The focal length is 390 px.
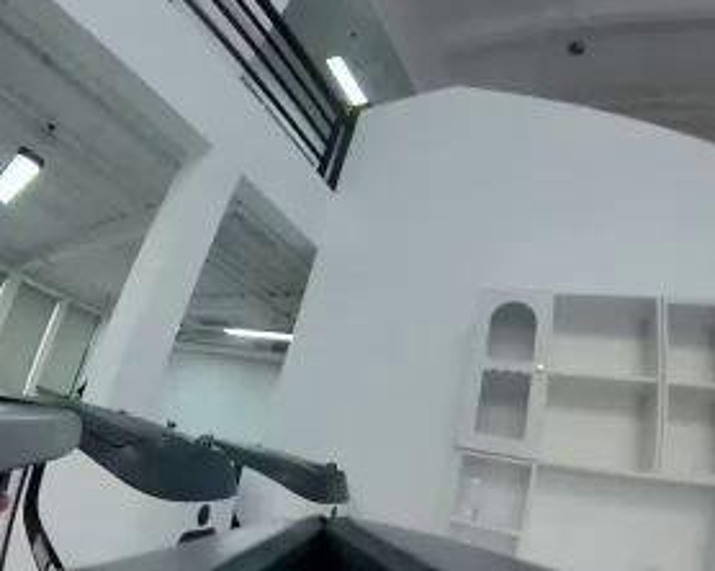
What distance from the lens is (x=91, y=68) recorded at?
1444 millimetres

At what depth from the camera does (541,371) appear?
1306 mm

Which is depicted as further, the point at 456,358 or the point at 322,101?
the point at 322,101

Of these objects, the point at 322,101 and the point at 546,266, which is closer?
the point at 546,266

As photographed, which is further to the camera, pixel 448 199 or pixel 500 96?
pixel 500 96

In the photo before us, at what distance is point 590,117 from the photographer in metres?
2.038

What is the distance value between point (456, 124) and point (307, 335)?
167.0 centimetres

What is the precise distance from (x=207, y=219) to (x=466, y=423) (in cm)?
143.5

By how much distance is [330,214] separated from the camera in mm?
2590

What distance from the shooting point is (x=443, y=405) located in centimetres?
164.1

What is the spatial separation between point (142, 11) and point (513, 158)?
2048 mm

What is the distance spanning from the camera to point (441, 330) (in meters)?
1.819

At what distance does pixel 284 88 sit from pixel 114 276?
3418mm

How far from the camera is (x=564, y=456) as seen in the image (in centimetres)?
134.0

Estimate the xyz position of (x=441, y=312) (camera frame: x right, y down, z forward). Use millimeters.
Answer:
(407, 129, 1864)

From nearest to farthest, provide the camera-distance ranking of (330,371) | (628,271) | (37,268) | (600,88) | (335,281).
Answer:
(628,271) → (330,371) → (335,281) → (600,88) → (37,268)

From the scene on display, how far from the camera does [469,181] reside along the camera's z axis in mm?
2185

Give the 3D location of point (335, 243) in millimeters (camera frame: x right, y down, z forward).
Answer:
(-137, -269, 2443)

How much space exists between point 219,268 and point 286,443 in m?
2.246

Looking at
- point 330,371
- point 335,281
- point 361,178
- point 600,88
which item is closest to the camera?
point 330,371

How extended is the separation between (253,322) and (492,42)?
4.501m

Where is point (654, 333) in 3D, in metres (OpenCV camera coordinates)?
(1.109, 0.154, 1.252)

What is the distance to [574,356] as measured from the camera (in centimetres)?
150.5
